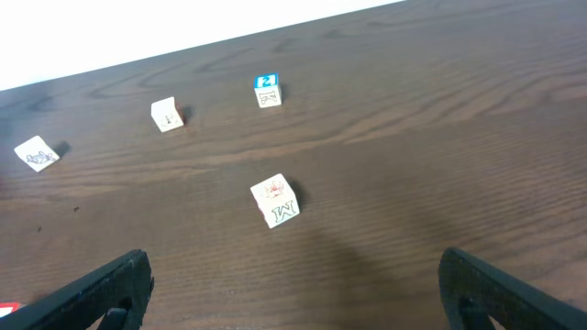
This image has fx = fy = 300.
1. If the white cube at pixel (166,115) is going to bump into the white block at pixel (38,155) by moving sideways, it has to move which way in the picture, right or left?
left
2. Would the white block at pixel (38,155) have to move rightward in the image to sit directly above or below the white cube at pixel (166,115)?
yes
